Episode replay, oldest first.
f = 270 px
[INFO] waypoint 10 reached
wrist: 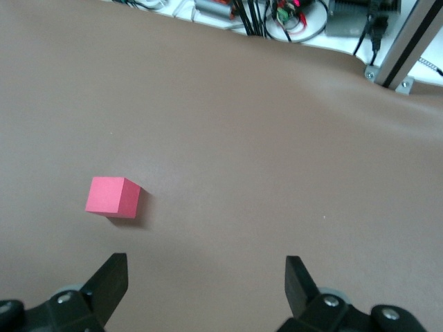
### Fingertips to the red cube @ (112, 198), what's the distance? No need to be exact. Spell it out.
twelve inches

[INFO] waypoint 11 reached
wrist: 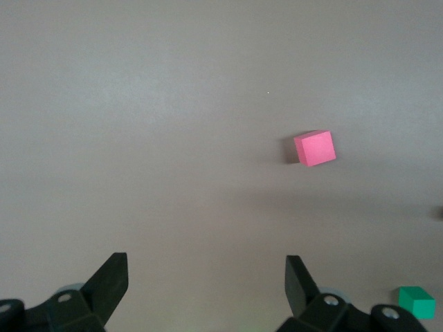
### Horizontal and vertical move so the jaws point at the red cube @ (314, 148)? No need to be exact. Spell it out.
right by eight inches, then up by three inches

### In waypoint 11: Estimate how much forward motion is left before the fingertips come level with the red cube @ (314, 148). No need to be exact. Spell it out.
fifteen inches

